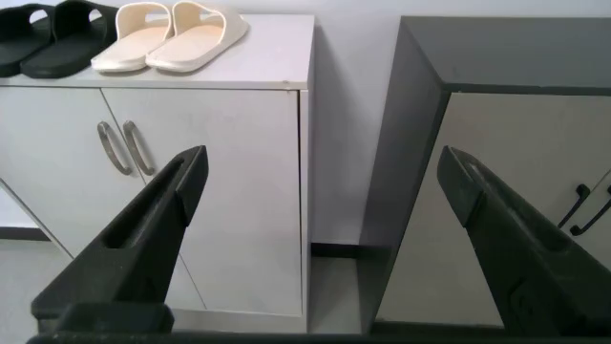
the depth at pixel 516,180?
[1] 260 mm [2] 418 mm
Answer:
2
